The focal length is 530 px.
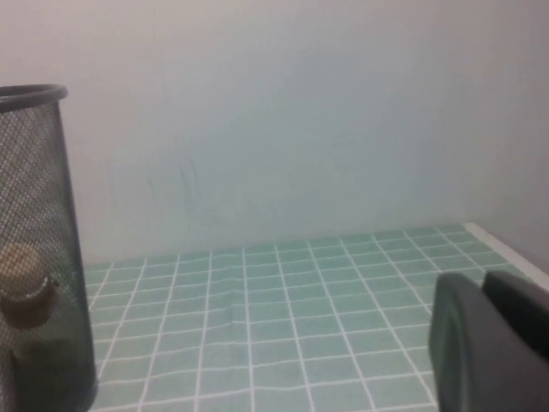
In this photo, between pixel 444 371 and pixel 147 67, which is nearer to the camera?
pixel 444 371

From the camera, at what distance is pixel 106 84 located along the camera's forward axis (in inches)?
27.68

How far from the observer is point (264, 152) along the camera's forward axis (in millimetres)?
740

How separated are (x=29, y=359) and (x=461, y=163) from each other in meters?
0.594

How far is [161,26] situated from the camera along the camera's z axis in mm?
683

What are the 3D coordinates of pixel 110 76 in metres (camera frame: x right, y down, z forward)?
(-0.213, -0.168, 0.700)

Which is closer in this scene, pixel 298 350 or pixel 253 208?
pixel 298 350

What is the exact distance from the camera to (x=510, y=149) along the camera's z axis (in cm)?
74.9

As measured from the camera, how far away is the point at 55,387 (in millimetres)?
430

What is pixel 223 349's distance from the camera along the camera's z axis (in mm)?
538

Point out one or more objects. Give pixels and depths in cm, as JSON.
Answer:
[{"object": "basket wall", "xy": [39, 170], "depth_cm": 38.7}, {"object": "cream-capped bottle", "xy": [22, 284], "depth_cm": 39.1}]

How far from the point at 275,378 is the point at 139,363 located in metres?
0.143

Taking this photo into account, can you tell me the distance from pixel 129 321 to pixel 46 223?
245 millimetres

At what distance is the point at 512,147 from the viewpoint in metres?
0.749

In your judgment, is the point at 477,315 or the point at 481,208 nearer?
the point at 477,315

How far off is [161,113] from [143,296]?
0.796ft

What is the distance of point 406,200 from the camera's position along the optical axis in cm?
76.8

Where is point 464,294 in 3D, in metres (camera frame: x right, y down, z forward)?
(0.037, 0.017, 0.104)
